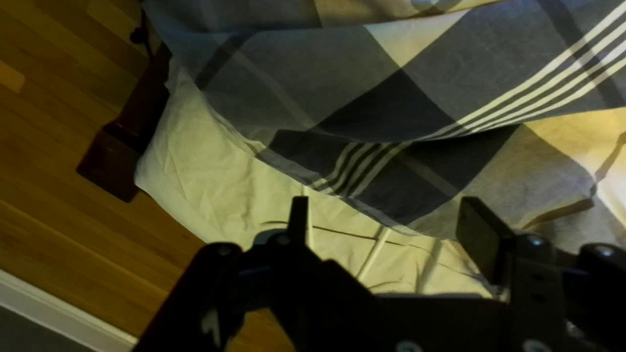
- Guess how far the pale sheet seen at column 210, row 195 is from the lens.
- 40.0cm.
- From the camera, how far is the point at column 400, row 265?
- 43.8cm.
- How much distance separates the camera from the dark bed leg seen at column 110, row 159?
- 50.6cm.
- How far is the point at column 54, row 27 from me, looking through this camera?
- 94.5cm.
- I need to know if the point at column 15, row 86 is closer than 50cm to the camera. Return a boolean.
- False
